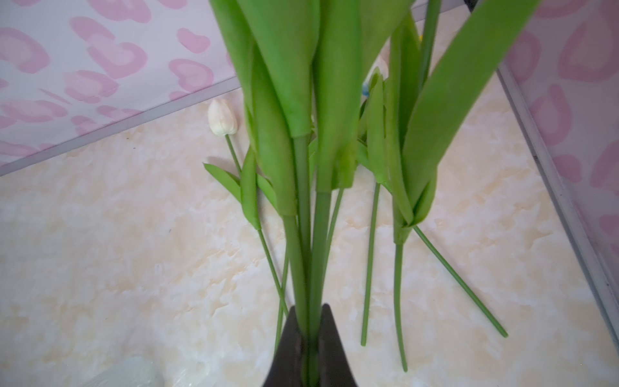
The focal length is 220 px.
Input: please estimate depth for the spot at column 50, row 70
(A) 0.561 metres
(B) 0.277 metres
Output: (B)
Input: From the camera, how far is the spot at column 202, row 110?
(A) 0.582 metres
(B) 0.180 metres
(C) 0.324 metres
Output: (C)
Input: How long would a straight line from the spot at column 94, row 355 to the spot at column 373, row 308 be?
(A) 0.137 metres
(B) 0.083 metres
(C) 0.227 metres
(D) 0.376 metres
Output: (D)
